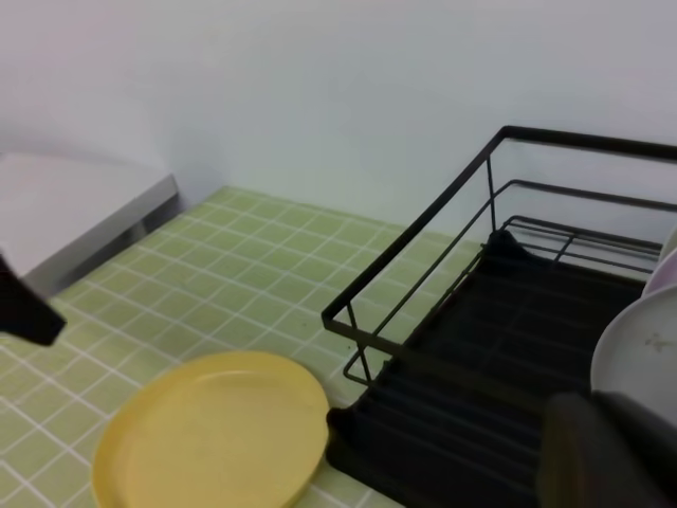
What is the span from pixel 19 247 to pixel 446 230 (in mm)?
575

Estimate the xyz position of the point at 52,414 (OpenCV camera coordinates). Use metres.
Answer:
(-0.251, 0.129, 0.594)

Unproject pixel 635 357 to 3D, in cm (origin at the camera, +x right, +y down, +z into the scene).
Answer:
(16.9, 4.6, 35.6)

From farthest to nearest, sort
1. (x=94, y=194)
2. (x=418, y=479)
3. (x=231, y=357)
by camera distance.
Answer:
(x=94, y=194), (x=231, y=357), (x=418, y=479)

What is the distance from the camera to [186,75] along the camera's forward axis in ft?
2.802

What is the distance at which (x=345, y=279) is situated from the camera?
70.7cm

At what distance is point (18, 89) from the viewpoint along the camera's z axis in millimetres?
1121

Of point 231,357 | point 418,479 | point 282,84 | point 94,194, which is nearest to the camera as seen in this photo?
point 418,479

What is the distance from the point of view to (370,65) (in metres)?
0.674

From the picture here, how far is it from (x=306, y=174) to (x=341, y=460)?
44.5 centimetres

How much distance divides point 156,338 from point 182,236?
0.210 m

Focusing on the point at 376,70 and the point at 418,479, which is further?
the point at 376,70

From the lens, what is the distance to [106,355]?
658mm

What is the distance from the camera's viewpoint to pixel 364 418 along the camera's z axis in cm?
50.4

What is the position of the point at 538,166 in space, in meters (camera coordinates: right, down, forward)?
(0.206, -0.103, 0.630)

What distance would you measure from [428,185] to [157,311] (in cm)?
33.3

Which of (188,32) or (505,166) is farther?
(188,32)

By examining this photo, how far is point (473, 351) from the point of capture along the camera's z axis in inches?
21.76

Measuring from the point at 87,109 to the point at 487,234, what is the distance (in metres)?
0.691

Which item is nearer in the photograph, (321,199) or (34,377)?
(34,377)

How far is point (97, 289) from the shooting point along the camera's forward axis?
768 mm

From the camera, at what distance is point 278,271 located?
0.743m

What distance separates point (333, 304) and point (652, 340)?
7.78 inches
